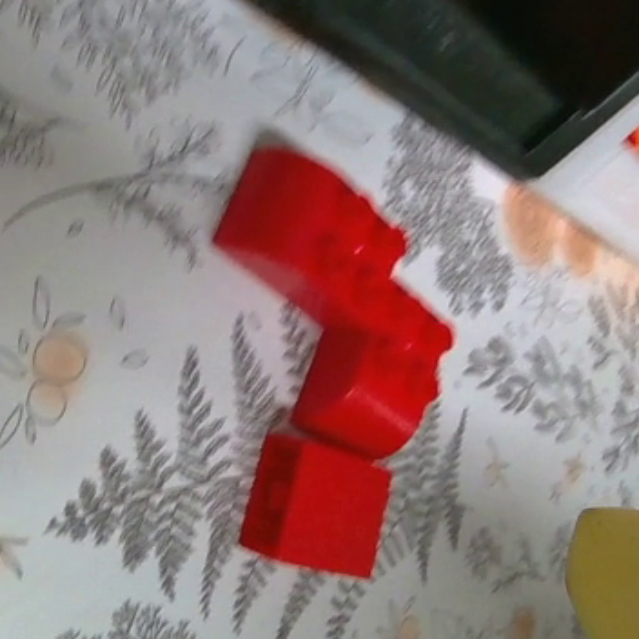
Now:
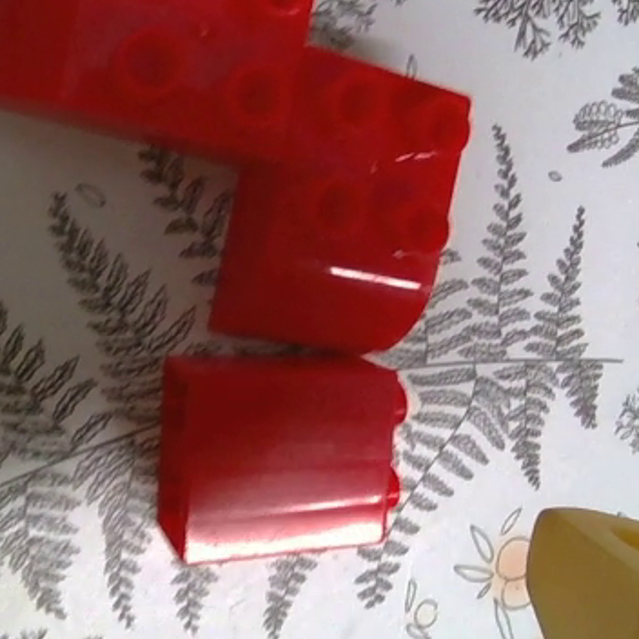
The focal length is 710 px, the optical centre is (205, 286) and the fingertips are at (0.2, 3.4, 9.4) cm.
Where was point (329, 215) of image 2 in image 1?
[385, 369]
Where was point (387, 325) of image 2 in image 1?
[389, 444]
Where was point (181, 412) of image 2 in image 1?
[289, 464]
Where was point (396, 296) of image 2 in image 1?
[401, 426]
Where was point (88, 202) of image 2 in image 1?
[253, 325]
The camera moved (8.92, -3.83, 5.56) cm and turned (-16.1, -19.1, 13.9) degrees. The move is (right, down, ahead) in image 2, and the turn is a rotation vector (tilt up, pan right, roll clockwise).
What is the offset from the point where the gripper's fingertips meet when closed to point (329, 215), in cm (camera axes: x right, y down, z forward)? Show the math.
Same point in image 1: (385, 369)
Lens distortion: small
With the camera's turn undone = (385, 369) rotated by (16.1, 19.1, -13.9) degrees = (669, 78)
Disparity in x = 669 − 329 = 340 px
Pixels from centre = 669 − 205 = 464 px
Depth = (focal length × move right − pixels from centre × move ahead) / disparity = (710 × 8.92 − 464 × 5.56) / 340 = (6333.2 − 2579.84) / 340 = 3753.36 / 340 = 11.0 cm
Right of the camera = (x − centre x) × depth / focal length = (329 − 205) × 11.0 / 710 = 1.9 cm
Down from the camera = (y − centre y) × depth / focal length = (215 − 286) × 11.0 / 710 = -1.1 cm
From the fingertips = (right, down, depth) − fingertips = (1.9, -1.1, 11.0) − (0.2, 3.4, 9.4) = (1.7, -4.5, 1.6) cm
Would closing now pinch that exact spot? no
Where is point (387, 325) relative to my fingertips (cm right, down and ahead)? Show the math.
Same point in image 1: (389, 444)
Lens distortion: small
With the camera's turn undone = (389, 444) rotated by (16.1, 19.1, -13.9) degrees = (685, 163)
Disparity in x = 685 − 387 = 298 px
Pixels from centre = 685 − 205 = 480 px
Depth = (focal length × move right − pixels from centre × move ahead) / disparity = (710 × 8.92 − 480 × 5.56) / 298 = (6333.2 − 2668.8) / 298 = 3664.4 / 298 = 12.3 cm
Right of the camera = (x − centre x) × depth / focal length = (387 − 205) × 12.3 / 710 = 3.2 cm
Down from the camera = (y − centre y) × depth / focal length = (325 − 286) × 12.3 / 710 = 0.7 cm
From the fingertips = (right, down, depth) − fingertips = (3.2, 0.7, 12.3) − (0.2, 3.4, 9.4) = (3.0, -2.7, 2.9) cm
Would closing now pinch that exact spot? no
